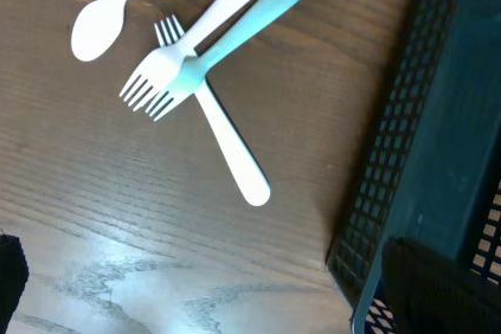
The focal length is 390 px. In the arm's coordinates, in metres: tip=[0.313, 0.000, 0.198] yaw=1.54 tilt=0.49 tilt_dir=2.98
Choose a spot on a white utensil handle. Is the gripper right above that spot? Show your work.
White utensil handle: at (245, 168)
Spot straight below the gripper: (179, 171)
Offset right in the image ≈ 0.053 m
Offset up in the image ≈ 0.003 m
Image right, in the arm's axes = (cos(yaw), sin(yaw)) = (cos(1.54), sin(1.54)) = (0.031, 1.000)
Image up, in the arm's axes = (-sin(yaw), cos(yaw)) = (-1.000, 0.031)
Move = offset right · image right + offset up · image up = 0.053 · (0.031, 1.000) + 0.003 · (-1.000, 0.031) = (-0.001, 0.053) m
New position = tip + move = (0.313, 0.000) + (-0.001, 0.053) = (0.312, 0.053) m
Distance to move = √((-0.001)² + 0.053²) = 0.053 m
Lined up (within 0.02 m)? 0.053 ≥ 0.02, so no
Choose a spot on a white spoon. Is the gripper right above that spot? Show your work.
White spoon: at (97, 26)
Spot straight below the gripper: (179, 171)
Offset right in the image ≈ -0.064 m
Offset up in the image ≈ 0.110 m
Image right, in the arm's axes = (cos(yaw), sin(yaw)) = (cos(1.54), sin(1.54)) = (0.031, 1.000)
Image up, in the arm's axes = (-sin(yaw), cos(yaw)) = (-1.000, 0.031)
Move = offset right · image right + offset up · image up = -0.064 · (0.031, 1.000) + 0.110 · (-1.000, 0.031) = (-0.112, -0.061) m
New position = tip + move = (0.313, 0.000) + (-0.112, -0.061) = (0.201, -0.061) m
Distance to move = √((-0.112)² + (-0.061)²) = 0.128 m
Lined up (within 0.02 m)? 0.128 ≥ 0.02, so no
